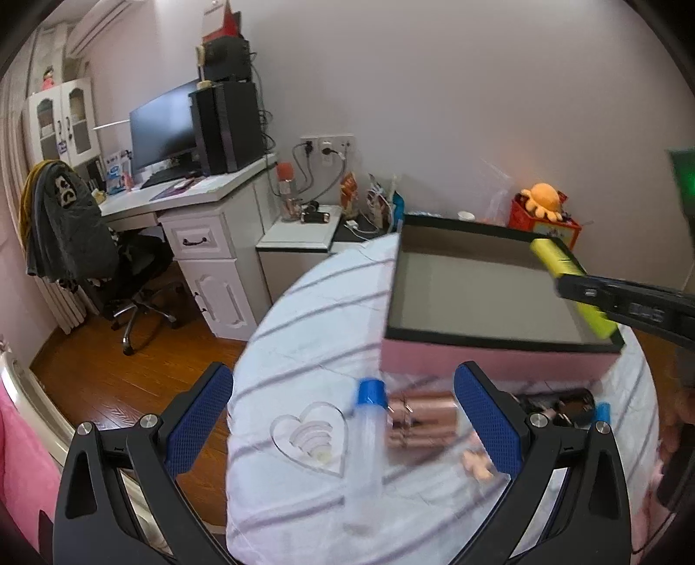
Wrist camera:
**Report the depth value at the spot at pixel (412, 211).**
1.21 meters.

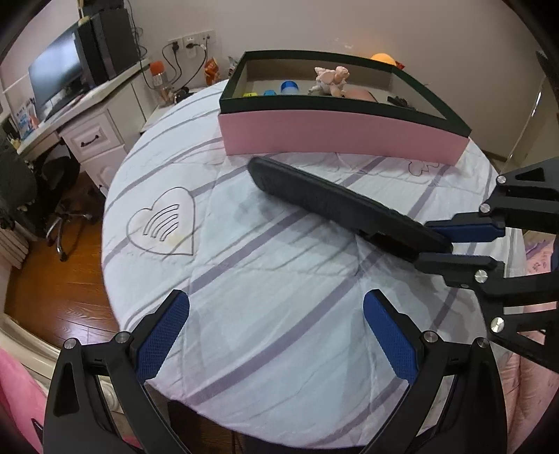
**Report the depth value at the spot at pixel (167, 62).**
0.78 meters.

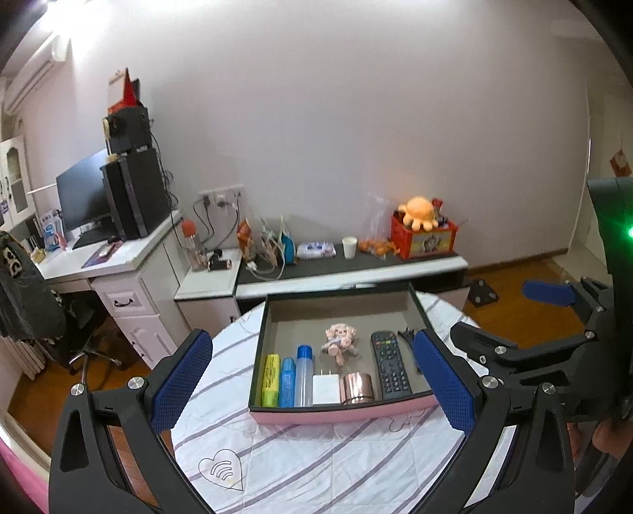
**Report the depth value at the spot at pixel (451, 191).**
1.26 meters.

